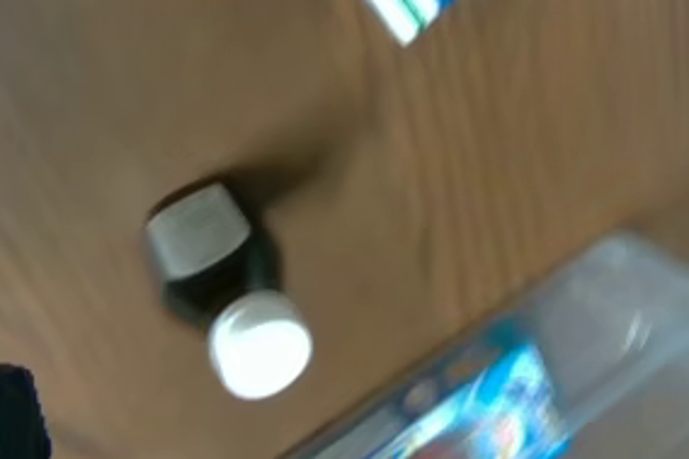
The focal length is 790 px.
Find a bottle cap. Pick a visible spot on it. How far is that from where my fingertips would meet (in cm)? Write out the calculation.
Where the fingertips would meet: pixel (392, 402), depth ~ 9.5 cm
Bottle cap: pixel (260, 338), depth ~ 27.2 cm
Forward = object depth - fingertip depth = 27.2 - 9.5 = 17.7 cm
Right of the fingertips ~ -4.7 cm
Down from the fingertips ~ 4.1 cm
Total distance = sqrt(forward**2 + right**2 + down**2) = sqrt(17.7**2 + (-4.7)**2 + 4.1**2) = 18.8 cm
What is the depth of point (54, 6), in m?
0.306
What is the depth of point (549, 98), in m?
0.436
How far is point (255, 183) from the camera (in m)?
0.372
